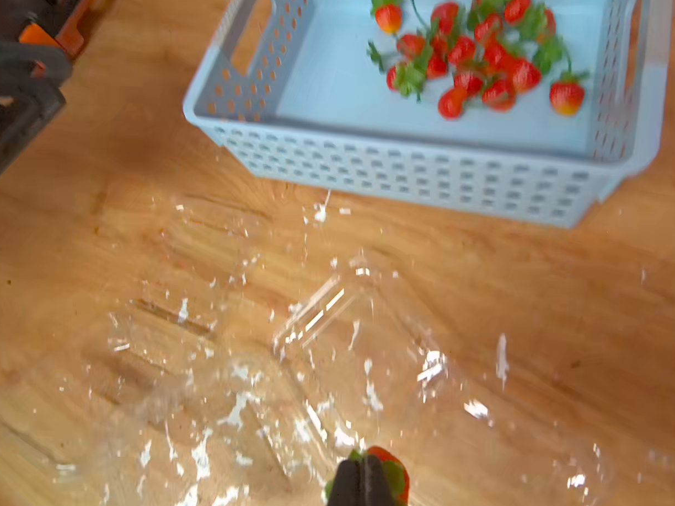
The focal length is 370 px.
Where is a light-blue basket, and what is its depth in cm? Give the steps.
Location: (385, 143)
Endpoints: (190, 85), (665, 85)
Size in pixels = 665 − 190 = 475 px
Physical size ≈ 30.0 cm
Depth = focal length × physical size / size in pixels = 370 × 30.0 / 475 = 23.4 cm
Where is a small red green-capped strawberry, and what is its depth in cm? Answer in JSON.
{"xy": [451, 104], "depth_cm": 30.3}
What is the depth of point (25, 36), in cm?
41.6
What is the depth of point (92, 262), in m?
0.357
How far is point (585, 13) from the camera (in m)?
0.314
